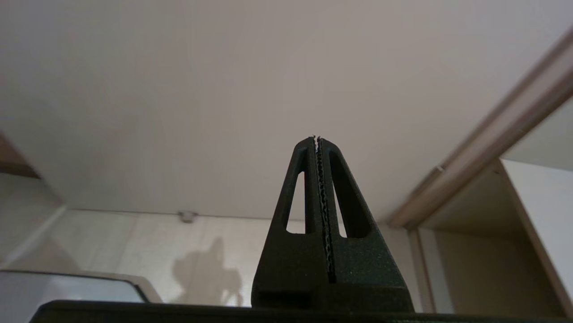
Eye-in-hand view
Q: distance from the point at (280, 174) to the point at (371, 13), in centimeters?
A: 41.4 cm.
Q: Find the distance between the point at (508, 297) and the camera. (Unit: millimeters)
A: 806 mm.
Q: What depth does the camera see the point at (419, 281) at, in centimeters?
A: 84.3 cm.
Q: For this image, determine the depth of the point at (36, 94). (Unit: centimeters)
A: 50.3 cm.
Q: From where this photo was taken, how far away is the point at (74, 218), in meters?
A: 0.822 m.
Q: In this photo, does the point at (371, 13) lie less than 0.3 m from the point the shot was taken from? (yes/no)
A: No.
